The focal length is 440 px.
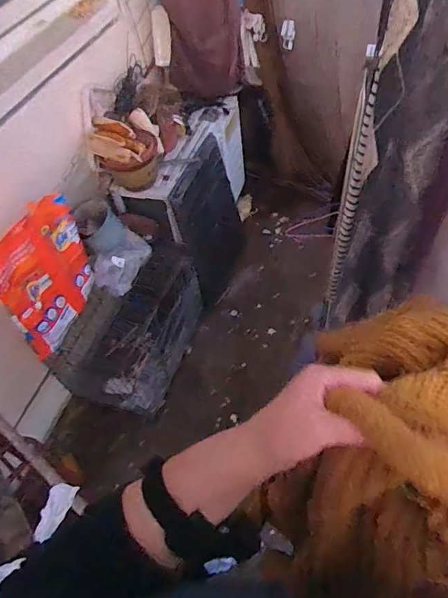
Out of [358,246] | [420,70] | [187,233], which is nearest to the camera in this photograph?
[420,70]

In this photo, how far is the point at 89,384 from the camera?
5.602 feet

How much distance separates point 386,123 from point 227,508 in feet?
1.834

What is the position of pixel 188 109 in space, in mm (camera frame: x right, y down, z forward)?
(-141, -751, 1726)

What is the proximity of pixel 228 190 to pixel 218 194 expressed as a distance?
0.289 ft

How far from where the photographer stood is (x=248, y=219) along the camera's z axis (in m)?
2.158

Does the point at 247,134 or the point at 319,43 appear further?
the point at 247,134

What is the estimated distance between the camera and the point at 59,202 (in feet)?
4.048

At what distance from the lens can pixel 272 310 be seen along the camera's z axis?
1.837 meters

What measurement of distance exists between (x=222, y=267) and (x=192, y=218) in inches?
13.05

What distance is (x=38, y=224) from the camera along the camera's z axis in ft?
3.852

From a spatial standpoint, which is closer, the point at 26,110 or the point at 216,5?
the point at 26,110

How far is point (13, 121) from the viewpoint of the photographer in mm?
1223

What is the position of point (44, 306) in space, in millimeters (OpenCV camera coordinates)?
(-517, 22, 1284)

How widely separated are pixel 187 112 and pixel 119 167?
0.544m

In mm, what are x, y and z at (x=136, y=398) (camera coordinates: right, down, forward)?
(-316, 362, 1616)

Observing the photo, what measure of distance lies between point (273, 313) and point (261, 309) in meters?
0.055

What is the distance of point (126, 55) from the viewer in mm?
1474

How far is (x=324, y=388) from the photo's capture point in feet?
1.110

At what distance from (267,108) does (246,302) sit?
93.8 centimetres

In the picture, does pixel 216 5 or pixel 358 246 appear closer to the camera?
pixel 358 246

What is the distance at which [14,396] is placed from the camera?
1.452m

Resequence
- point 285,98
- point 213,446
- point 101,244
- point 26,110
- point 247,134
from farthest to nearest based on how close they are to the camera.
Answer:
point 247,134
point 285,98
point 101,244
point 26,110
point 213,446
